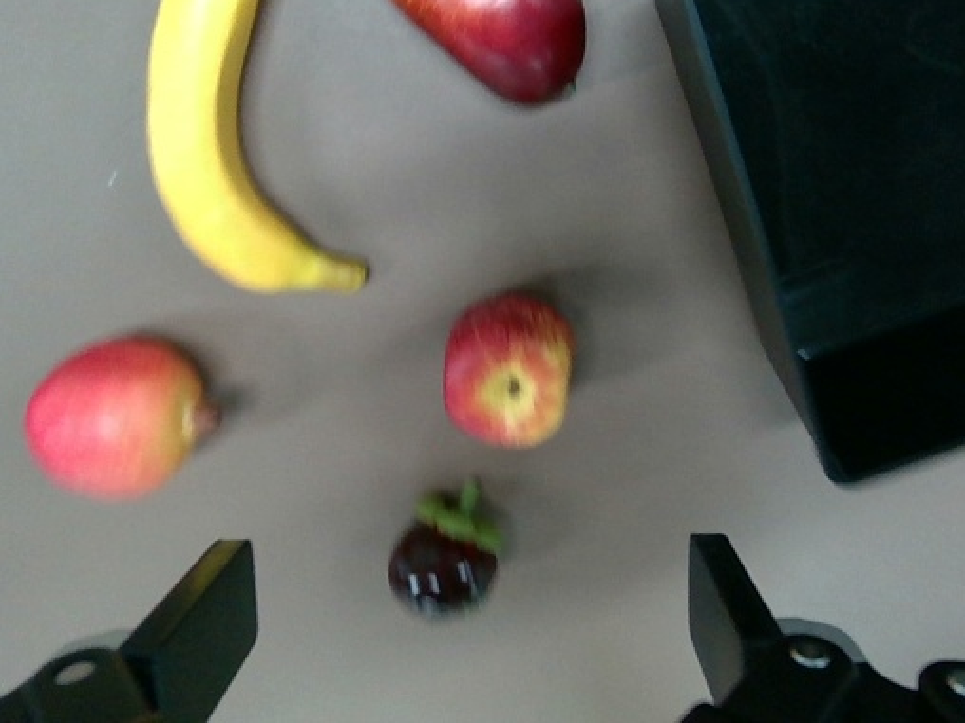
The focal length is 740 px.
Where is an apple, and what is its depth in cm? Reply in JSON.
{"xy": [510, 348], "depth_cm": 34.6}
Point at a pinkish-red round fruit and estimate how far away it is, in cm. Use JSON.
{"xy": [122, 410], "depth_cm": 34.7}
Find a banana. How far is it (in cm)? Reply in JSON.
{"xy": [223, 219], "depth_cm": 34.5}
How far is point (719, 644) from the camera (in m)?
0.126
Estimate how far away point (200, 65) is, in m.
0.321
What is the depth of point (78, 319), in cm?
39.5
